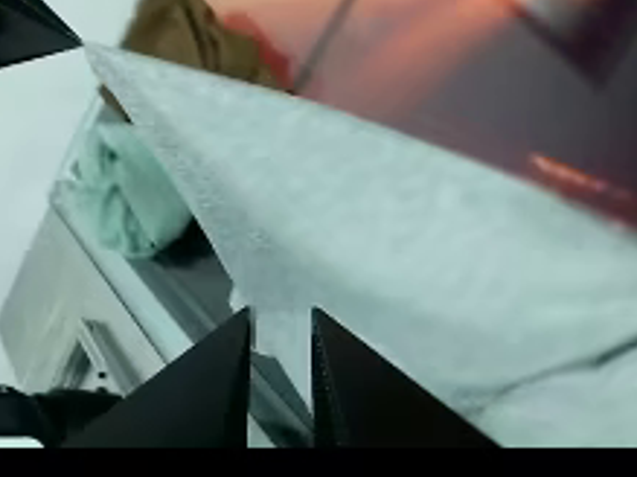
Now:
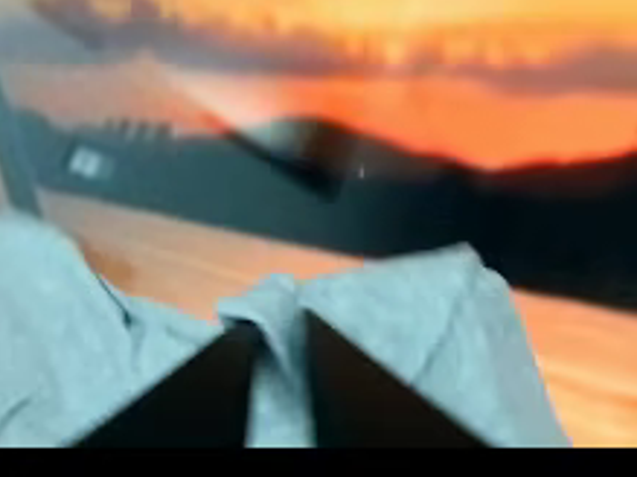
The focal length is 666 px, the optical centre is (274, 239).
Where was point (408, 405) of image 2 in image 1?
on the gripper
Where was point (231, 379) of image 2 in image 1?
on the gripper
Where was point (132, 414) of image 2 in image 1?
on the gripper
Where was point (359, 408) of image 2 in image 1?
on the gripper
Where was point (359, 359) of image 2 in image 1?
on the gripper
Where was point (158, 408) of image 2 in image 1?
on the gripper
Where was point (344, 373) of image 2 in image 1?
on the gripper
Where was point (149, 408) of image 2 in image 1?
on the gripper
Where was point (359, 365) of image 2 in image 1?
on the gripper
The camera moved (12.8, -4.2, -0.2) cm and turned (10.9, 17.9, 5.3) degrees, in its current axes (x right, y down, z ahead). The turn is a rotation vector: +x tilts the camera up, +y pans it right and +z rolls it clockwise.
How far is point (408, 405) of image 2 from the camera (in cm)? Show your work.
Match in image 1: it moves with the camera, so can't triangulate
Depth by eye ~ 13.5 cm
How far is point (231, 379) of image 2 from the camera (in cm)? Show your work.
Match in image 1: it moves with the camera, so can't triangulate
Depth by eye ~ 14.6 cm
